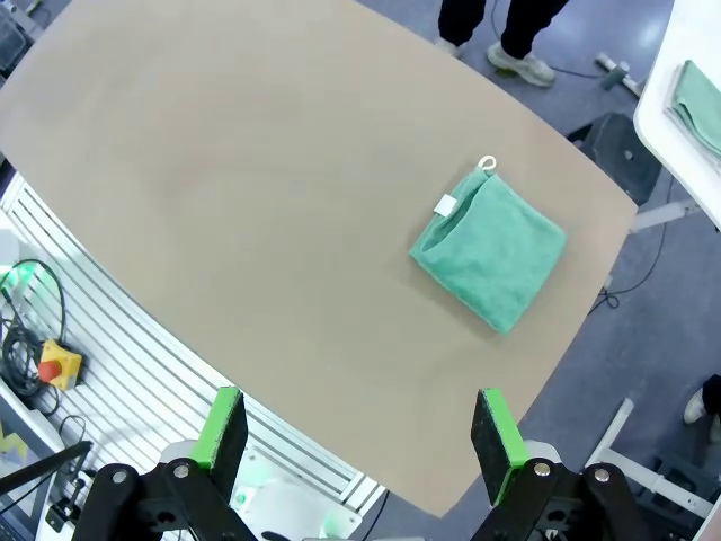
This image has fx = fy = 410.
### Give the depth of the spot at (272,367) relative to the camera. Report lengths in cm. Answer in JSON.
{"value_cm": 54.0}

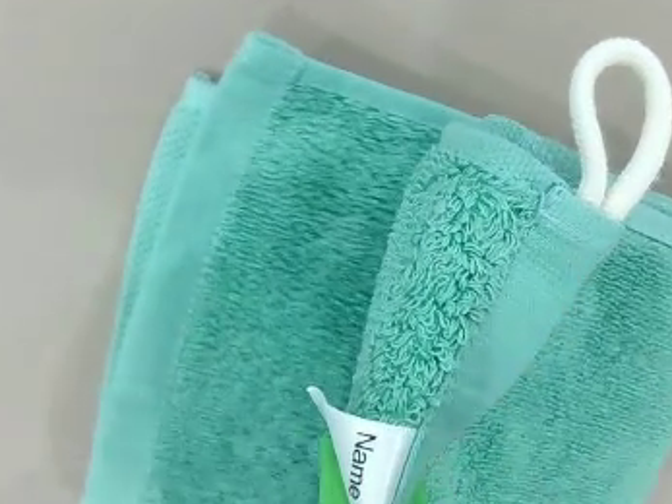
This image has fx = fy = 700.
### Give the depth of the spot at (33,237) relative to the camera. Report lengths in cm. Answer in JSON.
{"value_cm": 20.7}

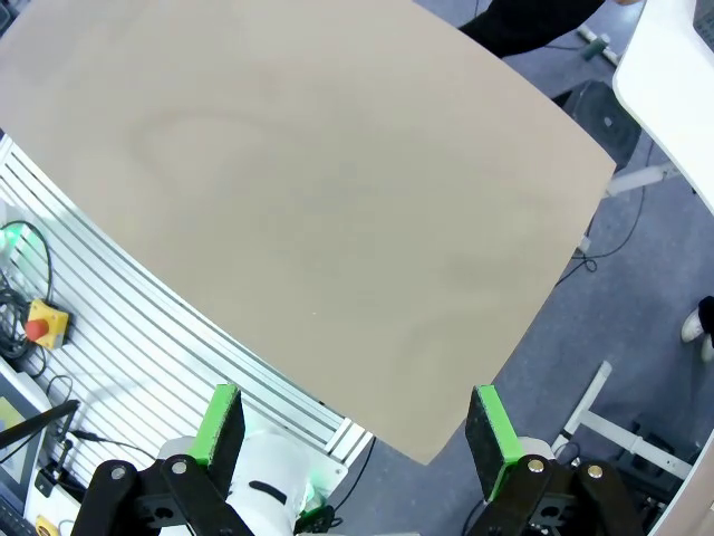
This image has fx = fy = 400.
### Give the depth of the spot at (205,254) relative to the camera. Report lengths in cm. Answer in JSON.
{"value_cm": 54.0}

